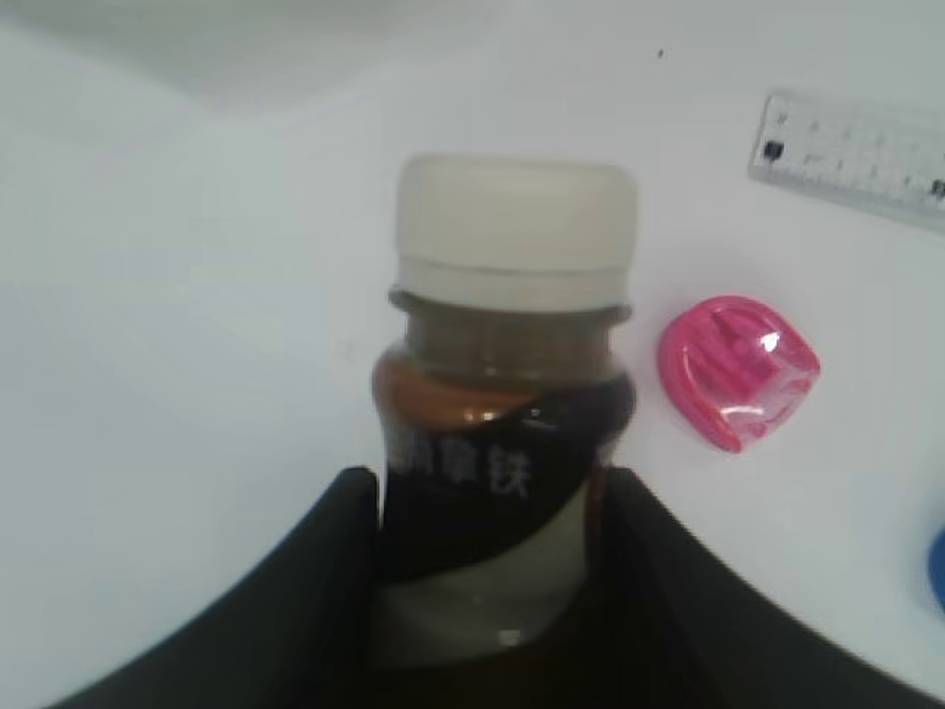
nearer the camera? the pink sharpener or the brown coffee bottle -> The brown coffee bottle
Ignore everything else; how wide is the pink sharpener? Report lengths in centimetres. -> 4.1 cm
